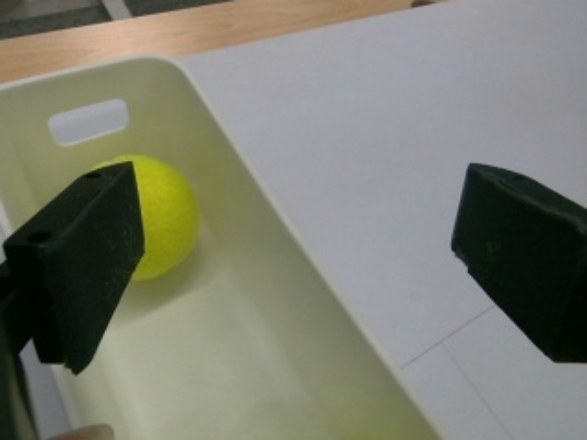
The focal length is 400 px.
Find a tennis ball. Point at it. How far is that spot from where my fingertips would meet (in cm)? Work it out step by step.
Where the fingertips would meet: pixel (290, 203), depth ≈ 10.8 cm
Tennis ball: pixel (169, 206), depth ≈ 20.4 cm
Forward = object depth - fingertip depth = 20.4 - 10.8 = 9.6 cm
Right of the fingertips ≈ -5.8 cm
Down from the fingertips ≈ -0.3 cm
Total distance = √(forward² + right² + down²) = √(9.6² + (-5.8)² + (-0.3)²) = 11.2 cm
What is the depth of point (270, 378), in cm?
21.5
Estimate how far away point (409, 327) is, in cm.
24.4
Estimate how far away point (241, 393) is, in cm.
21.0
